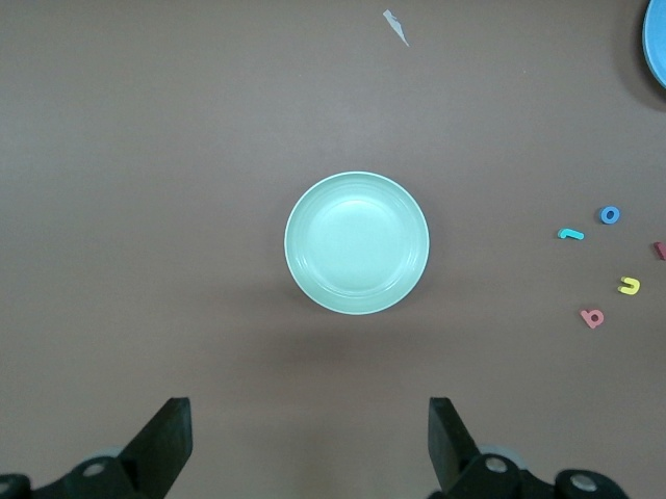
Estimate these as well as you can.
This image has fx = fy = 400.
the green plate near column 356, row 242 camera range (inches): 22.5
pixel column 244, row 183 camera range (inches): 22.3
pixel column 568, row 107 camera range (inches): 21.3
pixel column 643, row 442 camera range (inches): 23.9
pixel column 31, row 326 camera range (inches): 23.8
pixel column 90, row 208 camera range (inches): 22.7
